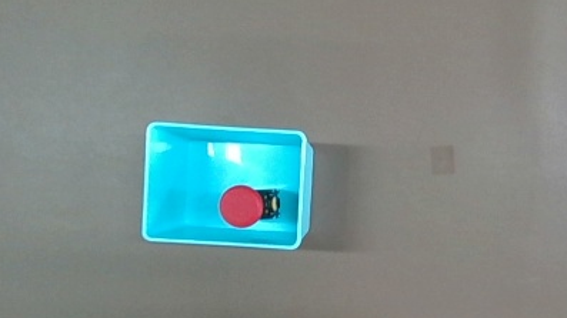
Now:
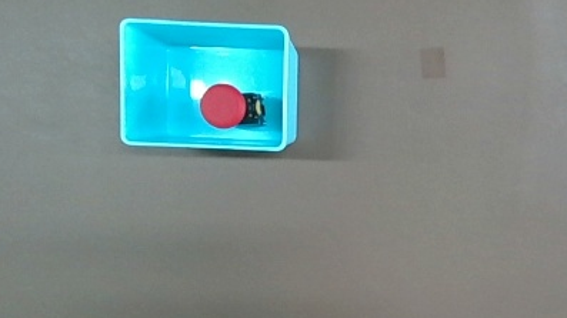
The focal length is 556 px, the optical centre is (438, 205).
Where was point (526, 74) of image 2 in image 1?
[532, 172]
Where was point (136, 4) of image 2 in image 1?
[161, 102]
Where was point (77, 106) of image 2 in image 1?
[101, 195]
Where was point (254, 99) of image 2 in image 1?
[271, 196]
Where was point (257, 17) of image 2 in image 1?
[276, 115]
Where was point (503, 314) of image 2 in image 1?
out of view
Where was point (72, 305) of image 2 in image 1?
out of view
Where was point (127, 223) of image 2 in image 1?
[142, 308]
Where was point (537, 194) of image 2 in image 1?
[542, 287]
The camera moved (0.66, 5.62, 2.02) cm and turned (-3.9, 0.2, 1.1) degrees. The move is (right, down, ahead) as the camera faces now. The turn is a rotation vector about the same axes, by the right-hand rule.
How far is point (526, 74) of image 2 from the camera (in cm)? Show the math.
Same point in image 1: (532, 172)
Lens distortion: small
With the camera's turn undone = (532, 172) rotated by (3.9, -0.2, -1.1) degrees = (530, 132)
Shift in y = 132 - 74 = 58 px
Pixels from centre = 132 - 205 = -73 px
Depth = (focal length * move down - pixels from centre * move ahead) / shift = (556 * 5.62 - (-73) * 2.02) / 58 = (3124.72 - (-147.46)) / 58 = 3272.18 / 58 = 56.4 cm
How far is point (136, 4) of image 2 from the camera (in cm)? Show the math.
Same point in image 1: (161, 102)
Lens distortion: small
With the camera's turn undone = (161, 102) rotated by (3.9, -0.2, -1.1) degrees = (152, 68)
Shift in y = 68 - 4 = 64 px
Pixels from centre = 68 - 205 = -137 px
Depth = (focal length * move down - pixels from centre * move ahead) / shift = (556 * 5.62 - (-137) * 2.02) / 64 = (3124.72 - (-276.74)) / 64 = 3401.46 / 64 = 53.1 cm
